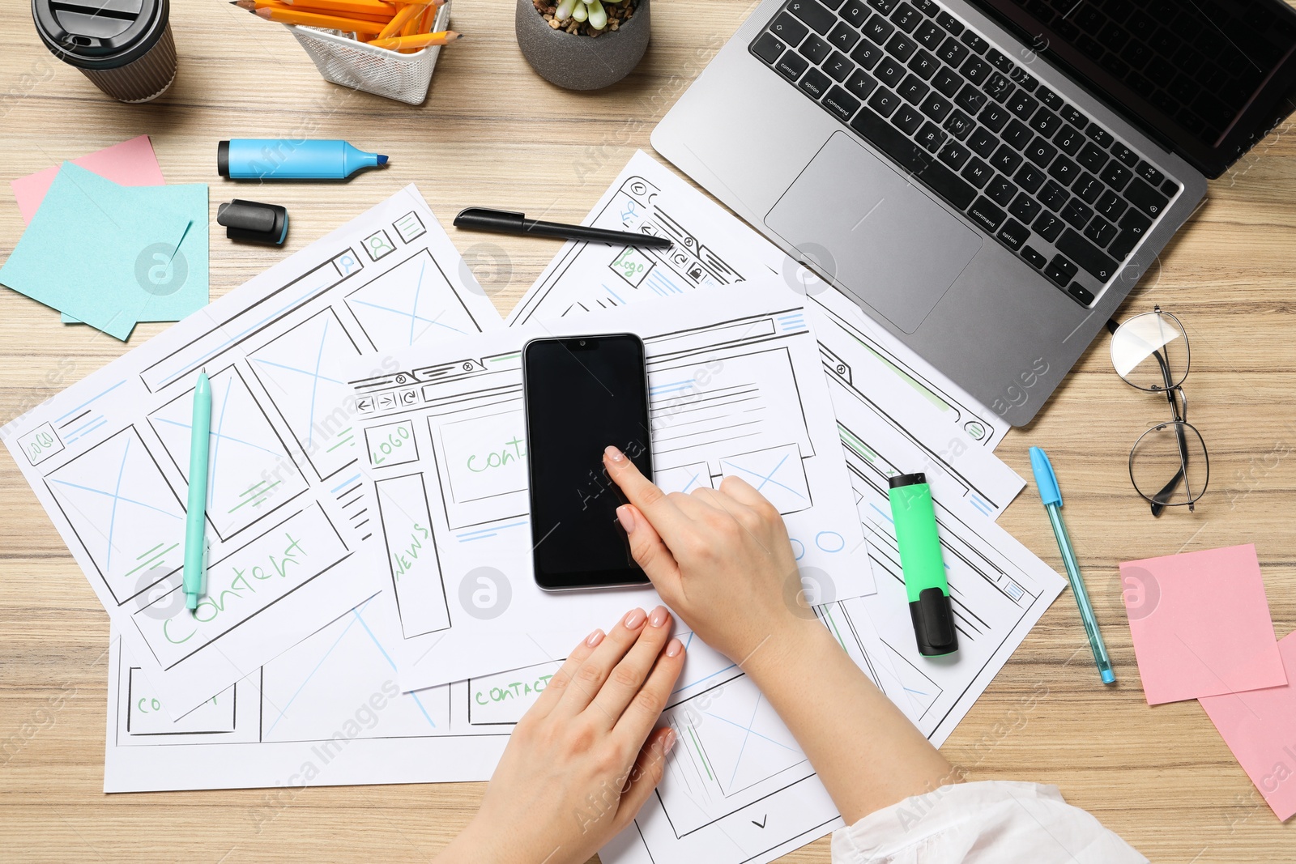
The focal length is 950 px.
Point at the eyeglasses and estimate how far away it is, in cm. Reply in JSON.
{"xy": [1174, 438], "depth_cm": 59.5}
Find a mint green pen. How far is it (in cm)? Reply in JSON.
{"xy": [198, 492], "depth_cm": 56.6}
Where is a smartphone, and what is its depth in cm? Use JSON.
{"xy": [572, 455], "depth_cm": 57.5}
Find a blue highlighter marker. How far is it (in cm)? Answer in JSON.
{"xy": [292, 159], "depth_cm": 58.1}
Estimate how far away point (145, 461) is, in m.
0.57
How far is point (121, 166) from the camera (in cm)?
58.4
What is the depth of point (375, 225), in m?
0.59
